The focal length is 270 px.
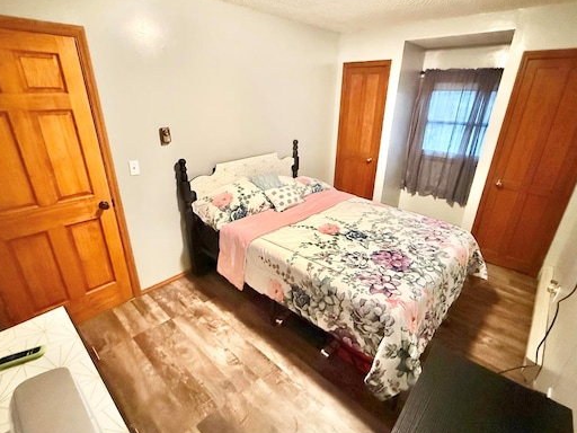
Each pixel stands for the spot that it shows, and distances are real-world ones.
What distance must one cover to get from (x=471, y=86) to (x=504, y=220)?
149cm

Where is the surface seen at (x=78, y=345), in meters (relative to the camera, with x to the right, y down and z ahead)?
(-0.92, 0.56, 1.18)

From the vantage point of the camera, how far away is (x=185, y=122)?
2269 mm

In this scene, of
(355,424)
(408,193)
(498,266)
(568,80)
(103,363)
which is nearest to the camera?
(355,424)

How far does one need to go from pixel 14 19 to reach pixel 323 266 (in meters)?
2.21

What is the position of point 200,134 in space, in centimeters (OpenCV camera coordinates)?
(-80, -74, 239)

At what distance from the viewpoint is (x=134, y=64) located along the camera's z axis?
74.6 inches

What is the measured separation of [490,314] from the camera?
223cm

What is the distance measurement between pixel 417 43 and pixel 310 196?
6.86 ft

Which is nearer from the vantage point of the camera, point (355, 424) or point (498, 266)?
point (355, 424)

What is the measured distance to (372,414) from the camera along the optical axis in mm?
1526

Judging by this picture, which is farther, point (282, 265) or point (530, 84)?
point (530, 84)

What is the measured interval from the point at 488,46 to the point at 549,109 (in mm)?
1028

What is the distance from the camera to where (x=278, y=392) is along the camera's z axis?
1621 millimetres

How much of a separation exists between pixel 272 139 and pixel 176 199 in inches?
49.9

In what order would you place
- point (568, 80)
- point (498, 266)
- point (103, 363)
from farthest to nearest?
point (498, 266) > point (568, 80) > point (103, 363)

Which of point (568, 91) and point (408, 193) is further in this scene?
point (408, 193)

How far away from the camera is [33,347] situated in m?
1.14

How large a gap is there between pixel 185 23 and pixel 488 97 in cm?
305

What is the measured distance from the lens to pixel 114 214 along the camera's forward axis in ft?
6.78

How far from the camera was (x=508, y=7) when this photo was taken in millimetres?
2228

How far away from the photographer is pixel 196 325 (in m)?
2.09

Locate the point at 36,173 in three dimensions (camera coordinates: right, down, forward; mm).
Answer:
(-1581, -274, 1672)
